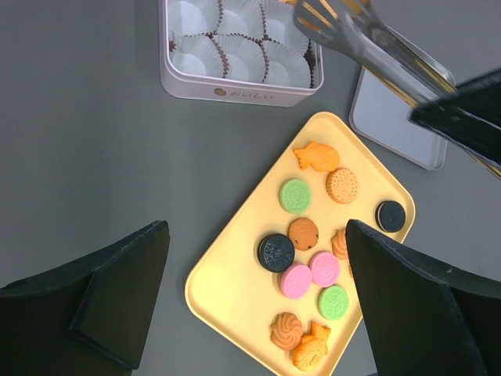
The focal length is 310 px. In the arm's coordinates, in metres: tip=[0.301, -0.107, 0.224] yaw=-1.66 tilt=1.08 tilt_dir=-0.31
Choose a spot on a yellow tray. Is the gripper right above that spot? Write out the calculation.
Yellow tray: at (233, 295)
Going straight down, the gripper lands at: (186, 234)
Offset right in the picture ≈ 0.056 m
Offset up in the picture ≈ -0.069 m
Picture right, in the arm's axes = (cos(yaw), sin(yaw)) = (cos(-1.66), sin(-1.66)) = (-0.089, -0.996)
Picture up, in the arm's axes = (-sin(yaw), cos(yaw)) = (0.996, -0.089)
Move = offset right × picture right + offset up × picture up = 0.056 × (-0.089, -0.996) + (-0.069) × (0.996, -0.089) = (-0.074, -0.050) m
Target = tip + move = (0.301, -0.107) + (-0.074, -0.050) = (0.227, -0.157) m
Distance to move = √((-0.074)² + (-0.050)²) = 0.089 m
Lined up (within 0.02 m)? 0.089 ≥ 0.02, so no
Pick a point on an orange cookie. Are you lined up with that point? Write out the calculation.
Orange cookie: at (341, 184)
Going straight down, the gripper lands at: (186, 234)
Offset right in the picture ≈ 0.202 m
Offset up in the picture ≈ 0.067 m
Picture right, in the arm's axes = (cos(yaw), sin(yaw)) = (cos(-1.66), sin(-1.66)) = (-0.089, -0.996)
Picture up, in the arm's axes = (-sin(yaw), cos(yaw)) = (0.996, -0.089)
Move = offset right × picture right + offset up × picture up = 0.202 × (-0.089, -0.996) + 0.067 × (0.996, -0.089) = (0.049, -0.207) m
Target = tip + move = (0.301, -0.107) + (0.049, -0.207) = (0.350, -0.314) m
Distance to move = √(0.049² + (-0.207)²) = 0.213 m
Lined up (within 0.02 m)? 0.213 ≥ 0.02, so no
